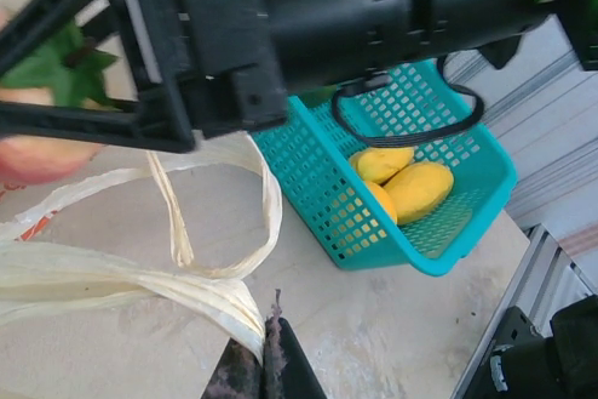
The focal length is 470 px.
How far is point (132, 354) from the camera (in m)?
0.322
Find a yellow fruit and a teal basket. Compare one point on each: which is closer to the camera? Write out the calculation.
Yellow fruit: at (421, 186), depth ≈ 50.5 cm
Teal basket: at (305, 150), depth ≈ 40.4 cm
Depths: 40.4 < 50.5
Closer to the camera: teal basket
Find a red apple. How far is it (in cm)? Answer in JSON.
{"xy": [12, 159], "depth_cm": 16.7}
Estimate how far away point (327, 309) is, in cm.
42.6
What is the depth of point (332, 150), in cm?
37.4
